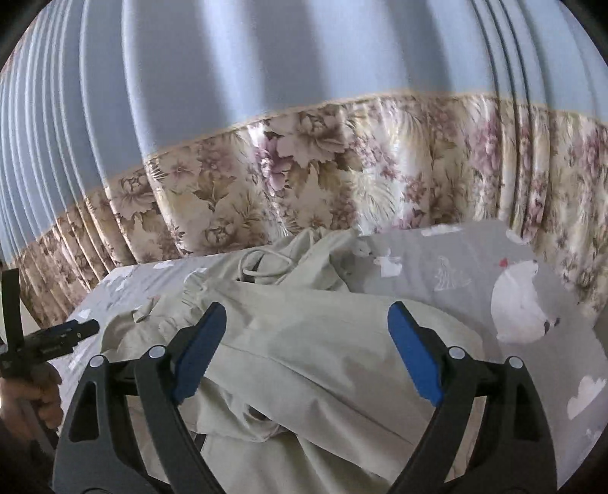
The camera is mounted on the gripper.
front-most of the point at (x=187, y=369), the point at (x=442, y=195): The point at (x=187, y=369).
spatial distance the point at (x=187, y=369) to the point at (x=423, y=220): 47.1 cm.
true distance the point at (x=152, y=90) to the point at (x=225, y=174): 27.2 cm.
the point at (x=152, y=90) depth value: 33.2 cm.
